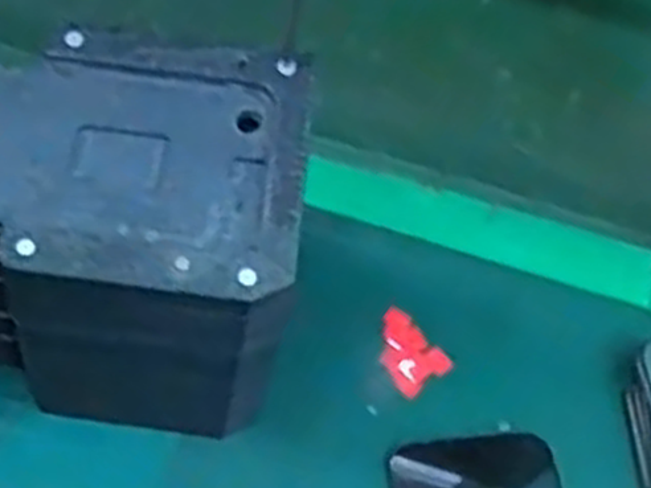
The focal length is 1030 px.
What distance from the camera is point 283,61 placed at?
41.2 cm

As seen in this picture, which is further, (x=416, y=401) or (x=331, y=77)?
(x=331, y=77)

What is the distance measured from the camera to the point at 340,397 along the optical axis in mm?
492

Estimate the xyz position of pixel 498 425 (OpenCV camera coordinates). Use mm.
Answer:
(80, 86, 495)

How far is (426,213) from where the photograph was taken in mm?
568

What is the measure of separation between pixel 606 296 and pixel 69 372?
28.0 cm

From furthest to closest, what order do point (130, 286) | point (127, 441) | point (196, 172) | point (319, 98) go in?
1. point (319, 98)
2. point (127, 441)
3. point (196, 172)
4. point (130, 286)

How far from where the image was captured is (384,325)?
0.521 metres

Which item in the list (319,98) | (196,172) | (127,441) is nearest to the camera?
(196,172)

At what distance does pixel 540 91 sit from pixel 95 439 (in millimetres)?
337

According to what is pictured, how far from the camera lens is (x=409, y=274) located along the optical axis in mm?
543

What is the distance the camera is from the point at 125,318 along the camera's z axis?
0.373 m

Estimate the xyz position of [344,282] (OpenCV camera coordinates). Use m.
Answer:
(0.009, 0.020, 0.529)

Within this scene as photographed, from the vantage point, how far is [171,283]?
35.6cm

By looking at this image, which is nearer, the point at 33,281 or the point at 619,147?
the point at 33,281

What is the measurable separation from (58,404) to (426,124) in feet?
0.874

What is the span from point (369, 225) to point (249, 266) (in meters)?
0.198

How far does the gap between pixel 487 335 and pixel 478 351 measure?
1.1 centimetres

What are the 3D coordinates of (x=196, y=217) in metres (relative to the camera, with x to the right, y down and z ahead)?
(-0.048, -0.010, 0.379)

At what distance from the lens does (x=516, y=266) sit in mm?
558

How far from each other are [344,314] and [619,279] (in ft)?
0.484

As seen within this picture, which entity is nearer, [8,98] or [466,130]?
[8,98]

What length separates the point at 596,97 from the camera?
0.642 m
